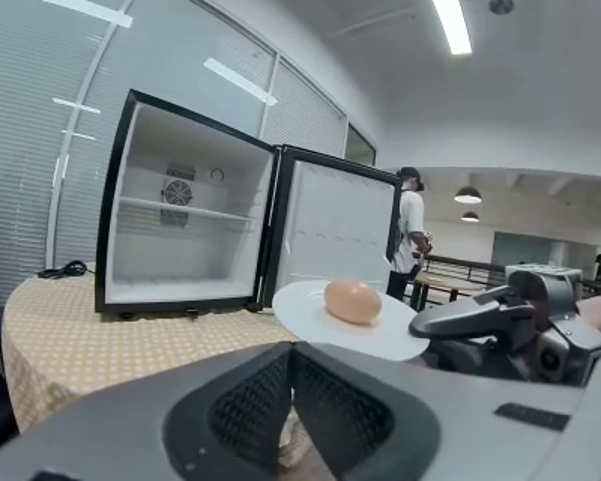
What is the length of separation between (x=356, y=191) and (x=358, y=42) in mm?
2840

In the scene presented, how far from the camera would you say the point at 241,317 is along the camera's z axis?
1.871ft

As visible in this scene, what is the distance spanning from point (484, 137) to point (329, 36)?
2.172 meters

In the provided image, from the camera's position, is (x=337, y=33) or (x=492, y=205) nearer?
(x=337, y=33)

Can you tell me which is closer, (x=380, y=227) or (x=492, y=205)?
(x=380, y=227)

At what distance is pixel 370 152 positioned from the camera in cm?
300.3

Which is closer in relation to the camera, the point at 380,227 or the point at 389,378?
the point at 389,378

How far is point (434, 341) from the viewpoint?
17.3 centimetres

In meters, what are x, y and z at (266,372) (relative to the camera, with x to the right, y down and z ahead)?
(-0.013, 0.055, 0.086)

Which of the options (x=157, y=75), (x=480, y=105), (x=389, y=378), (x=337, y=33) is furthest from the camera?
(x=480, y=105)

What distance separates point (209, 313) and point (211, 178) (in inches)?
17.02

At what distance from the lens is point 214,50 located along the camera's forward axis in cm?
110.9

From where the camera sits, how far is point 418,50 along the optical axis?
2208 mm

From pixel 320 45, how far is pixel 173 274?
244.9 centimetres

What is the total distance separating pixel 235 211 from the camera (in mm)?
708

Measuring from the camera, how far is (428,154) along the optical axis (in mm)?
2682

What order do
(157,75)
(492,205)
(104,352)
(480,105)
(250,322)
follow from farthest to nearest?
(492,205), (480,105), (157,75), (250,322), (104,352)

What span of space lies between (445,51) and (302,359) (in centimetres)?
366.0

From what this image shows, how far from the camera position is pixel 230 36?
3.822ft

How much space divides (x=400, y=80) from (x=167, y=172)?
3807 mm

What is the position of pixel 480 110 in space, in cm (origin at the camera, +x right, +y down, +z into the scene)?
(233.6, -163.8, 226.2)

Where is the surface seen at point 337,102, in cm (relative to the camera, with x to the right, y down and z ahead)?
(39.4, -140.6, 209.5)

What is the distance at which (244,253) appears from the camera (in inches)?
25.98
